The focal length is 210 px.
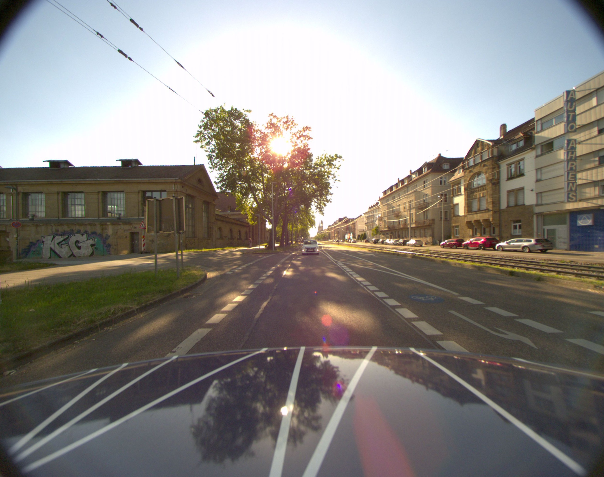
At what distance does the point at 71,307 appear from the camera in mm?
4794

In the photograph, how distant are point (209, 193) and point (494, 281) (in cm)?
3094

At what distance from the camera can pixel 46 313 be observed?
14.3 feet

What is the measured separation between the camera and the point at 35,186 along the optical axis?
23.5 metres

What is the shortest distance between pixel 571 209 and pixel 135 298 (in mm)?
35166

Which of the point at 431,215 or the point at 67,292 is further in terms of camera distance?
the point at 431,215

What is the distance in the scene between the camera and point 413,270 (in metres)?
9.82

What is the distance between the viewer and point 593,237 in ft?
64.3

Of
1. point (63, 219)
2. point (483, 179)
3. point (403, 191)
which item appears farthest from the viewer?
point (403, 191)

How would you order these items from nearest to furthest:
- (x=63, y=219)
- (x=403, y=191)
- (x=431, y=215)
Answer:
(x=63, y=219) < (x=431, y=215) < (x=403, y=191)

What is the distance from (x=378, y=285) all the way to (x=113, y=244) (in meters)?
23.3

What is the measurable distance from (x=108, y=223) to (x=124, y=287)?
17.7 m

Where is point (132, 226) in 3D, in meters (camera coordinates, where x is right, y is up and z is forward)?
(-15.49, 1.35, 19.30)

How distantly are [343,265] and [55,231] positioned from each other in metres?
26.1

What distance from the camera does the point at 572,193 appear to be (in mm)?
20537

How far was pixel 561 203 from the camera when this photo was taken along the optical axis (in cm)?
2187

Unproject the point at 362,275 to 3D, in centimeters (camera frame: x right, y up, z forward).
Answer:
(250, -146, 892)

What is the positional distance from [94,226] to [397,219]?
6316cm

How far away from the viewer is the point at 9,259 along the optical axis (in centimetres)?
1010

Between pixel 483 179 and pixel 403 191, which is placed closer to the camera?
pixel 483 179

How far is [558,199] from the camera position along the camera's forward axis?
22372 mm

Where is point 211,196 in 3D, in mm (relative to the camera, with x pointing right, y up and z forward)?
(-13325, 6430, 30834)
